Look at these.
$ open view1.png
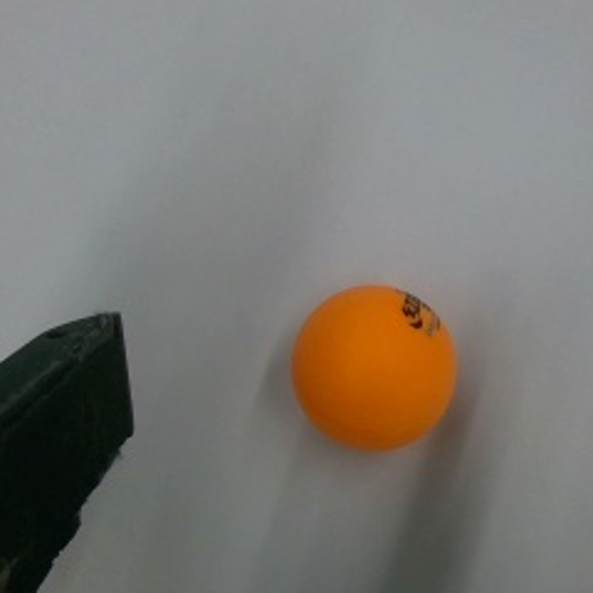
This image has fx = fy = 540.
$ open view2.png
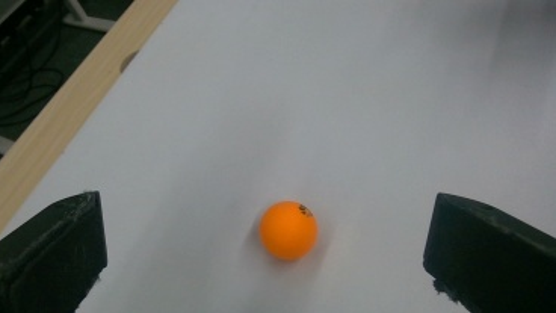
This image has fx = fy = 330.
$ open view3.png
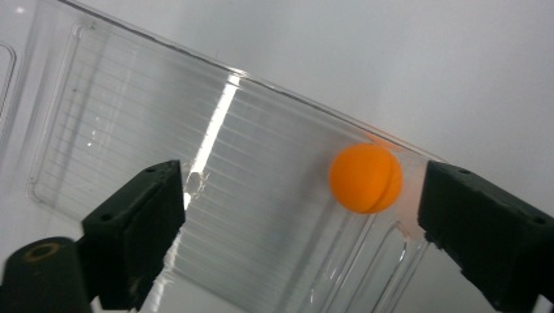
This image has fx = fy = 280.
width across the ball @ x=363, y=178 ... 39 millimetres
